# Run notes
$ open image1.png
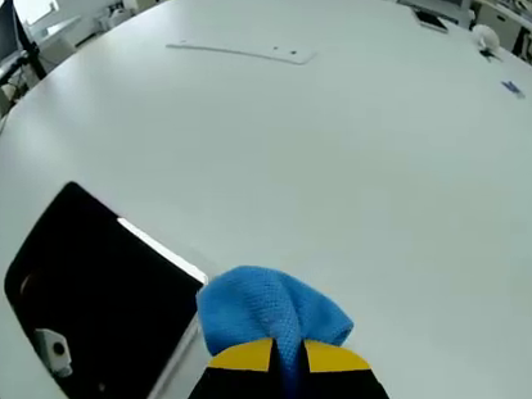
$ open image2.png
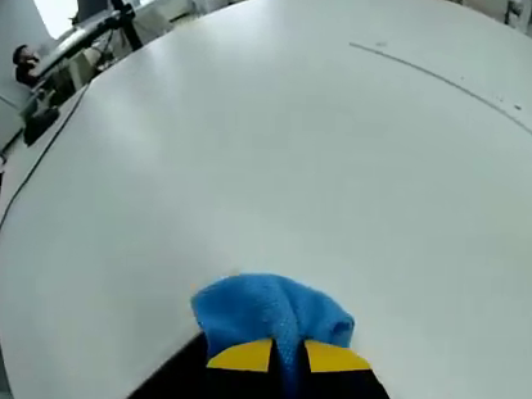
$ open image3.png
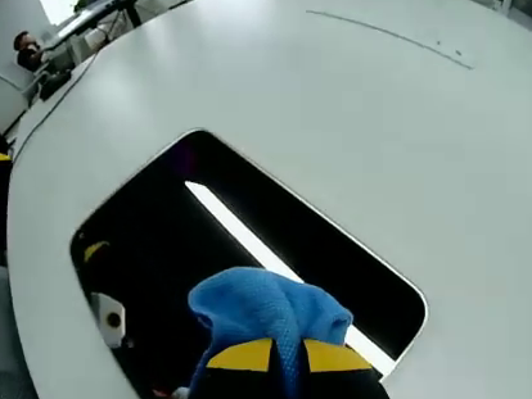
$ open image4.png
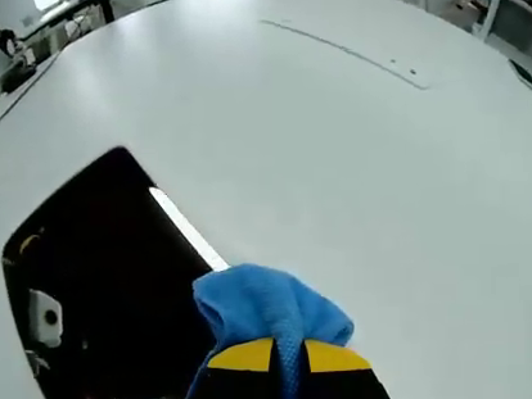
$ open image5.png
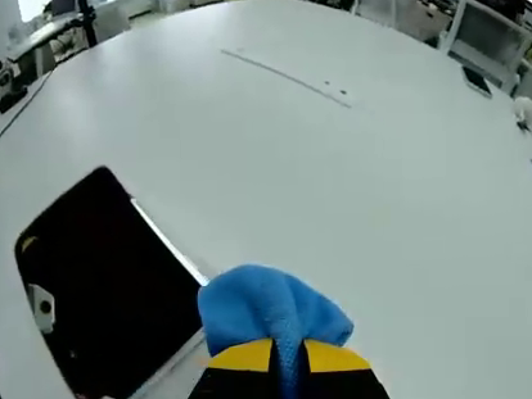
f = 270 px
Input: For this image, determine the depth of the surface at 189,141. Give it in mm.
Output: Roughly 314 mm
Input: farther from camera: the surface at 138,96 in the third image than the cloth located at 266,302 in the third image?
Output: Yes
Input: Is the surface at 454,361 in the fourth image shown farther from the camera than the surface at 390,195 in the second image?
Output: No
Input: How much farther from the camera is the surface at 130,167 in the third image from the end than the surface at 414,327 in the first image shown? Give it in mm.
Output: 76 mm
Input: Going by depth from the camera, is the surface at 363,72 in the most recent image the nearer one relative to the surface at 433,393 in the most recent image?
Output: No
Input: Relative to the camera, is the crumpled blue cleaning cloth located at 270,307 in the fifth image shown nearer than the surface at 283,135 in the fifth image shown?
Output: Yes
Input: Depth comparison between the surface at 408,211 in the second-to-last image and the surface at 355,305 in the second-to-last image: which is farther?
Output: The surface at 408,211 in the second-to-last image
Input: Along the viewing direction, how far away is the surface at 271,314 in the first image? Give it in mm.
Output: Roughly 113 mm
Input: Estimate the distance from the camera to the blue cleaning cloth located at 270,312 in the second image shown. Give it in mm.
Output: Roughly 113 mm
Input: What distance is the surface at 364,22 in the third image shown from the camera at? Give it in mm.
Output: Roughly 343 mm
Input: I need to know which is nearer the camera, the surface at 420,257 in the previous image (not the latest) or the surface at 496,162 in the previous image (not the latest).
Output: The surface at 420,257 in the previous image (not the latest)
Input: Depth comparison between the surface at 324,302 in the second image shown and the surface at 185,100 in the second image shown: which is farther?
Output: The surface at 185,100 in the second image shown
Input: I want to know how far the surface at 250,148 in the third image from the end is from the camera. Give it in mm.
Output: Roughly 214 mm
